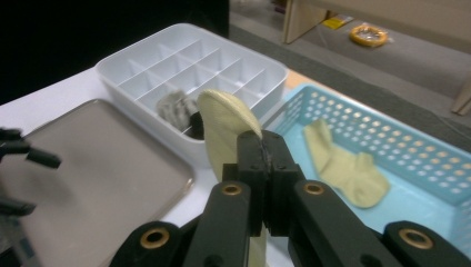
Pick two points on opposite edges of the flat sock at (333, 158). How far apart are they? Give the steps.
Actual size ~ 15.3 cm
Edges: (303, 135), (383, 196)
Apparent size = sqrt((383 - 303)**2 + (196 - 135)**2) = 101 px
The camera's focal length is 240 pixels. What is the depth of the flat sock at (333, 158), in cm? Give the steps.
Distance = focal length * actual size / apparent size = 240 * 15.3 / 101 = 36.4 cm
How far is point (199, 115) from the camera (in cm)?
36.8
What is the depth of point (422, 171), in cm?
36.0
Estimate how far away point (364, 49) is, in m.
1.821
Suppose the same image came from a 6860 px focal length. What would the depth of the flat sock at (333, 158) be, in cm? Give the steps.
Distance = focal length * actual size / apparent size = 6860 * 15.3 / 101 = 1039.2 cm
